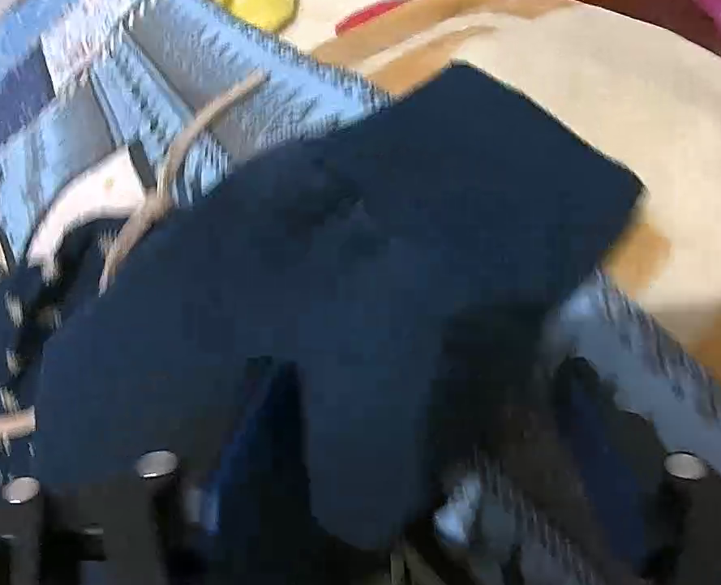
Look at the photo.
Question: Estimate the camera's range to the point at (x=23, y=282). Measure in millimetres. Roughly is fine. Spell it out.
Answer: one hundred seventy-six millimetres

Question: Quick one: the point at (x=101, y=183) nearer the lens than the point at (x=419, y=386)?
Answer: no

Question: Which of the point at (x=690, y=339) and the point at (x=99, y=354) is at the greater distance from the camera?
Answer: the point at (x=99, y=354)

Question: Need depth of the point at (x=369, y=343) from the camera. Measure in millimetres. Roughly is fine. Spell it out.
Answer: one hundred twenty-one millimetres

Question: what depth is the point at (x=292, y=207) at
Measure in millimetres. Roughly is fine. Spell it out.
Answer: one hundred thirty-seven millimetres

